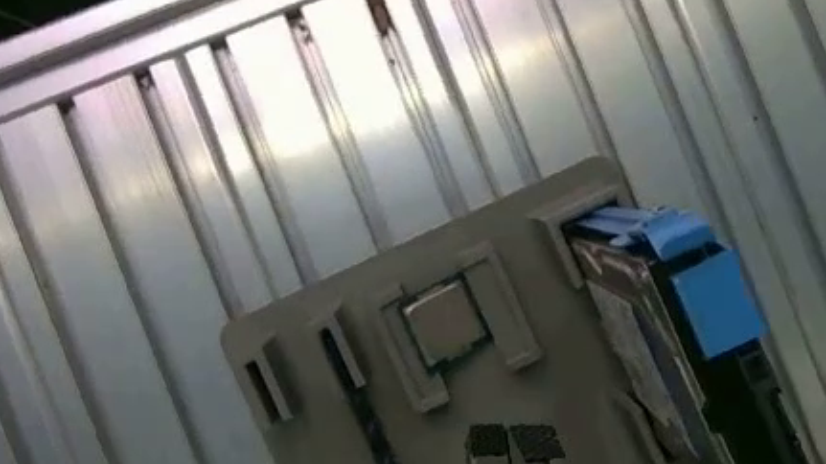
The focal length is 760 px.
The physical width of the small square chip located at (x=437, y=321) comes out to 32 millimetres.
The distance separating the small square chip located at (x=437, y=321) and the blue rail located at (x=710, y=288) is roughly 165 millimetres.
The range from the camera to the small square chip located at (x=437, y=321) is 356 millimetres.
